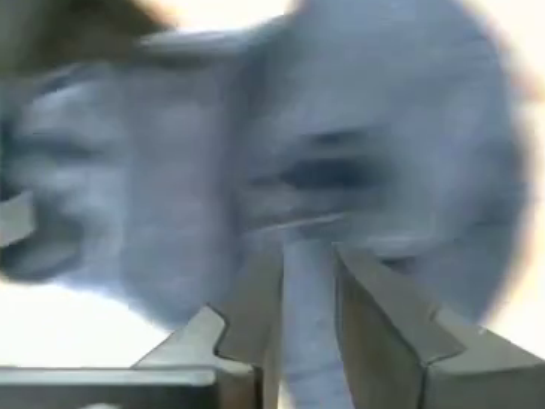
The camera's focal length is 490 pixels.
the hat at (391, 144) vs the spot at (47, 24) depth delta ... 3.1 centimetres
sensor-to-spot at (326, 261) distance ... 19.8 centimetres
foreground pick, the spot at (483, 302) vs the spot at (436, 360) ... The spot at (436, 360)
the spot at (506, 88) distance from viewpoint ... 18.3 centimetres
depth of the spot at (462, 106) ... 18.3 centimetres
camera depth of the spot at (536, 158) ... 18.8 centimetres
